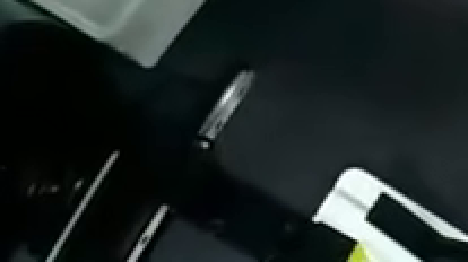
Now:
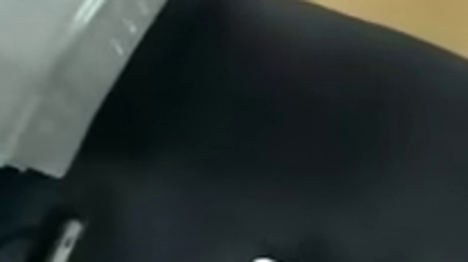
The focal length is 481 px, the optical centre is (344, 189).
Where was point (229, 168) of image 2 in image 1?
[329, 81]
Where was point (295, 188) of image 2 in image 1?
[390, 110]
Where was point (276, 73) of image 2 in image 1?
[382, 4]
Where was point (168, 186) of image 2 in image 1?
[265, 89]
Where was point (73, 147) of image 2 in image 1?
[167, 41]
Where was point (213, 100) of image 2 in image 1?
[319, 18]
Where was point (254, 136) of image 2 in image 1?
[356, 57]
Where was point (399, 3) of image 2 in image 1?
out of view
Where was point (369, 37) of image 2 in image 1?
out of view
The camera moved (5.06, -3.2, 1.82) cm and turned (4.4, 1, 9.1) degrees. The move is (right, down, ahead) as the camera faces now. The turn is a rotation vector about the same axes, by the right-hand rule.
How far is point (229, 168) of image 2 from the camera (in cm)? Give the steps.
In image 1: (329, 81)
Lens distortion: small
Corrected for the turn = (329, 81) rotated by (-4.4, -1, -9.1) degrees = (307, 123)
Shift in x = 307 - 229 = 78 px
Pixels from centre = 307 - 344 = -37 px
Depth = (focal length × move right - pixels from centre × move ahead) / shift = (481 × 5.06 - (-37) × 1.82) / 78 = (2433.86 - (-67.34)) / 78 = 2501.2 / 78 = 32.1 cm
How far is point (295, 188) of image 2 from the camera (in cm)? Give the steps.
In image 1: (390, 110)
Lens distortion: small
Corrected for the turn = (390, 110) rotated by (-4.4, -1, -9.1) degrees = (371, 142)
Shift in x = 371 - 295 = 76 px
Pixels from centre = 371 - 344 = 27 px
Depth = (focal length × move right - pixels from centre × move ahead) / shift = (481 × 5.06 - 27 × 1.82) / 76 = (2433.86 - 49.14) / 76 = 2384.72 / 76 = 31.4 cm
